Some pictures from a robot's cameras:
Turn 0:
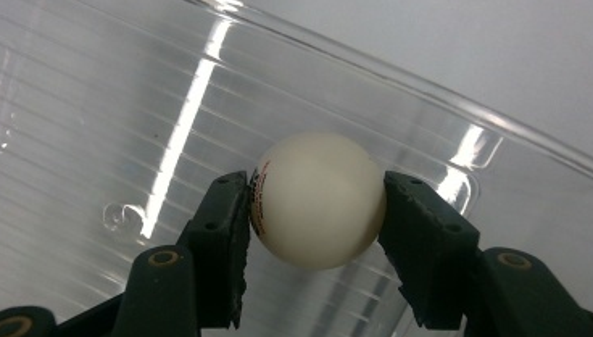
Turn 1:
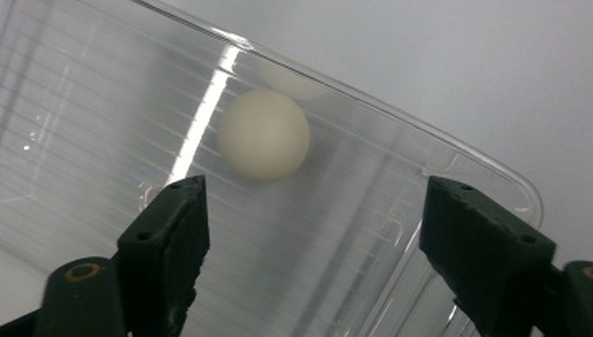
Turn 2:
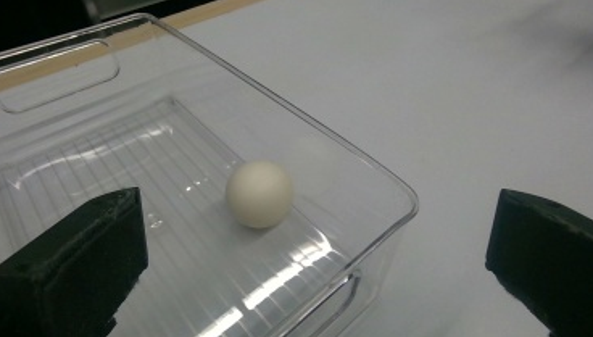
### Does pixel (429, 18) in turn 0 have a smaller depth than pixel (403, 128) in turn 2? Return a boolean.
True

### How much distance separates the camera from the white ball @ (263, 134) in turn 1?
160 mm.

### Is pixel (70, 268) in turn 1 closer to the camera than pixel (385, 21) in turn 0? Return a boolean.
True

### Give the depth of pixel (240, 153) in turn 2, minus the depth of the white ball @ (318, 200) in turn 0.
199 mm.

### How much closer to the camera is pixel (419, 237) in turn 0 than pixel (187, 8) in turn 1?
109 mm.

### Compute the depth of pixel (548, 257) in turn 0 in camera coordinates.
142 mm.

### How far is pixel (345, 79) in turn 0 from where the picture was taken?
140 mm.

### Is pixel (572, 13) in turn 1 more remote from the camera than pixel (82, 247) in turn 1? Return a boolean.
False

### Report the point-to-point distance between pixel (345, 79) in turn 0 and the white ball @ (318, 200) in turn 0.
78 mm.

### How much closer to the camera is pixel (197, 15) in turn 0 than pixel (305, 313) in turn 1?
44 mm.

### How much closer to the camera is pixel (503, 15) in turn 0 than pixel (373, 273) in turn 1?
47 mm.

